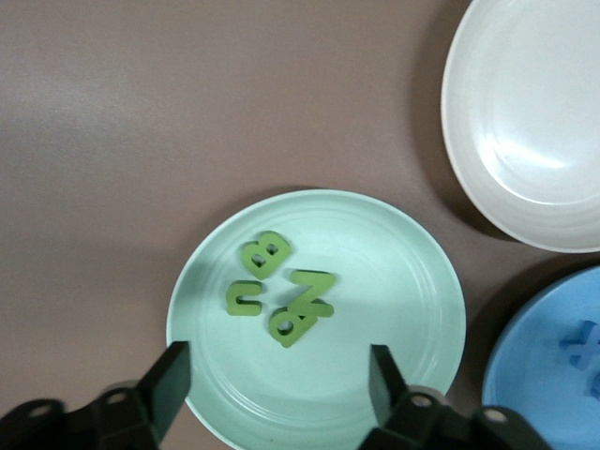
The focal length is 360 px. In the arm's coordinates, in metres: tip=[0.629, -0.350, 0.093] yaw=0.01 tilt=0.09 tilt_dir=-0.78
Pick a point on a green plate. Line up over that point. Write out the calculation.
Green plate: at (403, 282)
Spot straight below the gripper: (279, 297)
Gap right in the picture ~ 0.087 m
Gap up in the picture ~ 0.009 m
Picture right, in the arm's axes = (cos(yaw), sin(yaw)) = (cos(0.01), sin(0.01)) = (1.000, 0.010)
Picture up, in the arm's axes = (-sin(yaw), cos(yaw)) = (-0.010, 1.000)
Move = gap right * picture right + gap up * picture up = 0.087 * (1.000, 0.010) + 0.009 * (-0.010, 1.000) = (0.087, 0.010) m
Goal = tip + move = (0.629, -0.350) + (0.087, 0.010) = (0.716, -0.340) m
Distance to move = sqrt(0.087**2 + 0.010**2) = 0.088 m
Lined up to begin with (within 0.02 m)? 0.088 >= 0.02, so no
